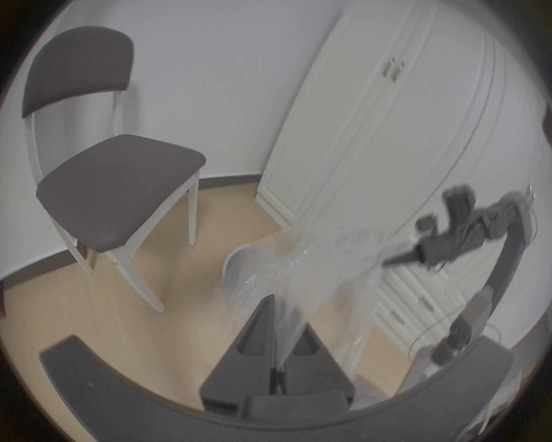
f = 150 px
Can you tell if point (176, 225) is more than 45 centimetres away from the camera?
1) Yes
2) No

1)

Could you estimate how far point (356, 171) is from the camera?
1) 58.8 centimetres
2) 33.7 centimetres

1)

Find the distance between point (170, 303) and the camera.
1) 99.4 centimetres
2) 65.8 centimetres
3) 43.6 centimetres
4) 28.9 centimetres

3)

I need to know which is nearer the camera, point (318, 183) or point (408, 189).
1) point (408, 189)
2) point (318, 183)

1)

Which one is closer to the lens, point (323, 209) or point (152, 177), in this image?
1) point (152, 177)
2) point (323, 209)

1)

